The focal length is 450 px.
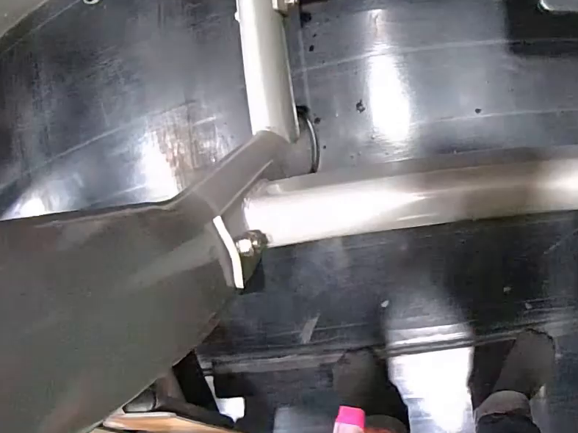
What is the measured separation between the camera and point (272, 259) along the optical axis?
82.1 cm

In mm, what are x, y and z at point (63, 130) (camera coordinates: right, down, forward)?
(-510, -205, 903)

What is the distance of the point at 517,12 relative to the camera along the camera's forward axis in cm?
62.3

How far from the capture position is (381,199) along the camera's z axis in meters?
0.385

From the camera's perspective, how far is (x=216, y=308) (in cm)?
37.9

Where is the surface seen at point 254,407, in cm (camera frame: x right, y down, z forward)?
(-8.9, 39.7, 90.7)

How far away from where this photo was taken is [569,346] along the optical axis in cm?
68.9

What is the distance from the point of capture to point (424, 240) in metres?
0.748

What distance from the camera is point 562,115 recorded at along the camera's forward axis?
2.087 feet

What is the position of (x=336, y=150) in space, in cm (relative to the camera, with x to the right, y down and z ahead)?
(7.8, -11.3, 76.7)

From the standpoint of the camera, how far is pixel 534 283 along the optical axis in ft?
2.301

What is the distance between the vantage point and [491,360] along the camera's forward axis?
0.751m
